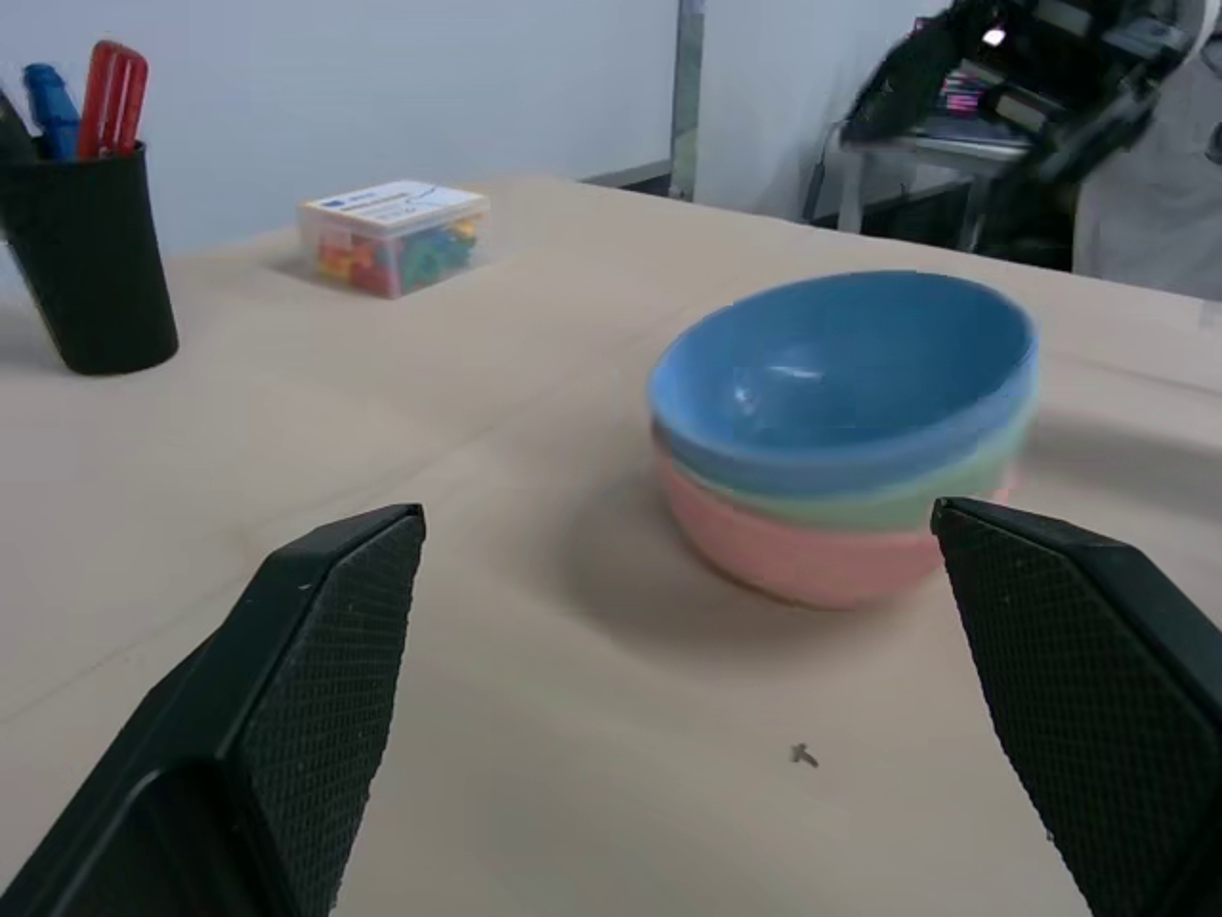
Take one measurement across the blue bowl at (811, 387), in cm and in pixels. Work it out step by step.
True size ≈ 12.8 cm
Endpoints: (651, 408), (1036, 359)
Apparent size = √((1036 - 651)² + (408 - 359)²) = 388 px
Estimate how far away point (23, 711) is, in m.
0.240
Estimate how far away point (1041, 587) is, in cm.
7.8
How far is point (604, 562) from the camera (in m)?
0.304
